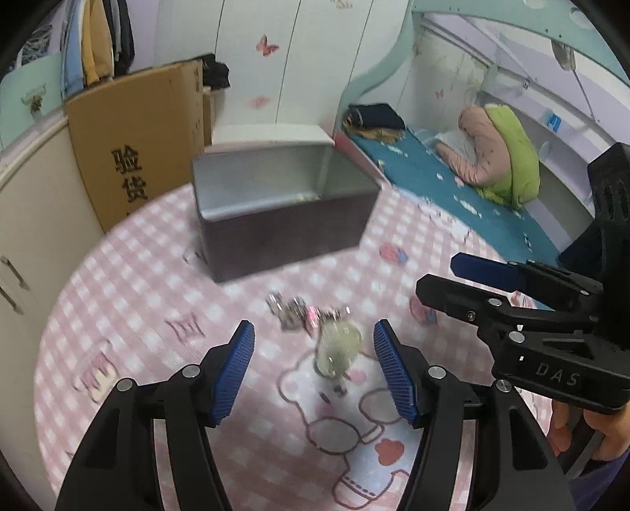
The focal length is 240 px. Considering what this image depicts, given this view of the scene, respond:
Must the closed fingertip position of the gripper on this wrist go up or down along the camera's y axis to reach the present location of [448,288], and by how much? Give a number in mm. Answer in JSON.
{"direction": "up", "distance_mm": 22}

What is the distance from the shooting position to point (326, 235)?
7.88 inches

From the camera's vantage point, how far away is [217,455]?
0.104 m

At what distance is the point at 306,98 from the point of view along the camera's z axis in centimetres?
122.4

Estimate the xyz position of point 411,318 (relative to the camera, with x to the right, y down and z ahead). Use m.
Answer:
(0.081, 0.047, 0.194)

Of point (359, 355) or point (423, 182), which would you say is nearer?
point (359, 355)

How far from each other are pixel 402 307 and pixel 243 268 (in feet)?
0.447

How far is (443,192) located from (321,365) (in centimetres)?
112.6

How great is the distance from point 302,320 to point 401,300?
9.1 centimetres

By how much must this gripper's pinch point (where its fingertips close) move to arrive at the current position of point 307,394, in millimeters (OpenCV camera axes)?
(-6, 51, 13)

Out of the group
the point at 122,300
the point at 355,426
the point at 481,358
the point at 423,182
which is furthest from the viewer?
the point at 423,182

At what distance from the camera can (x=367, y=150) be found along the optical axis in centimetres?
114.3

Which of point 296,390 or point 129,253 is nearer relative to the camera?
point 296,390

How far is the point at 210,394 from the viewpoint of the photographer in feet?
0.213

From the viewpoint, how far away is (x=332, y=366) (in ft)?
0.499

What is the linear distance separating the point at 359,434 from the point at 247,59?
59.60 inches

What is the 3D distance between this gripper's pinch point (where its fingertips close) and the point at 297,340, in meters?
0.044

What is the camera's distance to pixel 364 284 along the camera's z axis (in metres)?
0.210

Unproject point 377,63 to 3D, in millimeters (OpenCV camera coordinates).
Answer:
(373, -1241, 1090)

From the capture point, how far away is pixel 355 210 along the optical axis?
0.632 feet

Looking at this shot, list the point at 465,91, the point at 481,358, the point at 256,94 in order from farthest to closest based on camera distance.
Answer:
the point at 465,91 → the point at 256,94 → the point at 481,358

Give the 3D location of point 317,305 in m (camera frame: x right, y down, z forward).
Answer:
(0.000, 0.033, 0.189)

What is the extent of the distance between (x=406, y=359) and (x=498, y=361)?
3.8 cm

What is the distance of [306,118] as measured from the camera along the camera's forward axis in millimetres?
1333

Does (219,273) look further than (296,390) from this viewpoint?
Yes

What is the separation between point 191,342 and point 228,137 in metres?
1.216

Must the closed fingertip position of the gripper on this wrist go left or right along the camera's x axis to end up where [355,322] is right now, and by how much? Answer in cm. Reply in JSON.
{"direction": "right", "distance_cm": 3.0}
